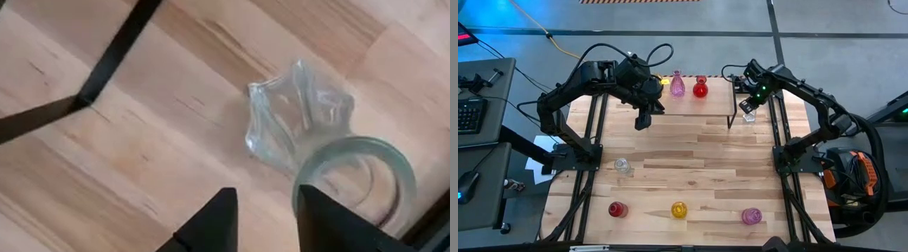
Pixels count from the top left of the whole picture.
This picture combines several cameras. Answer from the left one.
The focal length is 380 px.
To touch the shelf leg at (135,25), the robot must shift its gripper 67 millimeters left, 38 millimeters up and 137 millimeters forward.
